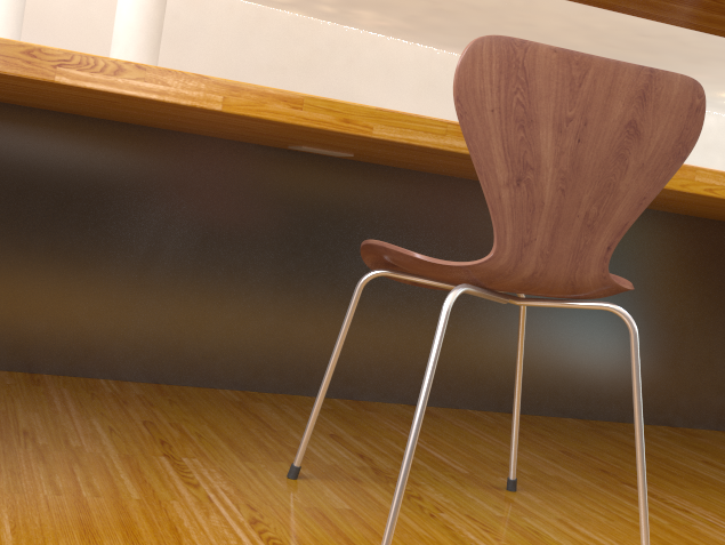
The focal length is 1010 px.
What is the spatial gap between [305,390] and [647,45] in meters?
8.35

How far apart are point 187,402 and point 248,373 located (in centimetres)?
24

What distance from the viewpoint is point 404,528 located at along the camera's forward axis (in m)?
1.49

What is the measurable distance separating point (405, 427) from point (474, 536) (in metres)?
0.69

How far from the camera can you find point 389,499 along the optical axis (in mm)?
1623

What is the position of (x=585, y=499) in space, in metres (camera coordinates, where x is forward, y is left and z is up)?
(1.83, -0.39, -0.40)

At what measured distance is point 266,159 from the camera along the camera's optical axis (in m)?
2.26

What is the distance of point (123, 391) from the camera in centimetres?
209

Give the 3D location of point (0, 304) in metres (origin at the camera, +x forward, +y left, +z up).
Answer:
(2.07, 0.76, -0.07)

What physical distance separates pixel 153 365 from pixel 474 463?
2.40 ft

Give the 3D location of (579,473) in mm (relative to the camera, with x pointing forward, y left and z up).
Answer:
(2034, -419, -389)

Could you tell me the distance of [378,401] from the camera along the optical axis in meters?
2.43

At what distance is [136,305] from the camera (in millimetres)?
2184

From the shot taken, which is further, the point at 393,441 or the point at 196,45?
the point at 196,45

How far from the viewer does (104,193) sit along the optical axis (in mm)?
2130

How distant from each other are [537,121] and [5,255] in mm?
1225

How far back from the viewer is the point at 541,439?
7.59 ft

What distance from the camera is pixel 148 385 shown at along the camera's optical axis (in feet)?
7.18

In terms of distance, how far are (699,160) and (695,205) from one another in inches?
457

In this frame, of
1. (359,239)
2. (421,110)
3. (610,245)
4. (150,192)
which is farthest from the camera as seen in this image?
(421,110)

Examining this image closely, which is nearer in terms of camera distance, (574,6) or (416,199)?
(416,199)

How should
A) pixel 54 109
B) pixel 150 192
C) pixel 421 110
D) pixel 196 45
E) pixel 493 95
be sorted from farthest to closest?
pixel 421 110 → pixel 196 45 → pixel 150 192 → pixel 54 109 → pixel 493 95

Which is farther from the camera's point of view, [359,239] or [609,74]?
[359,239]
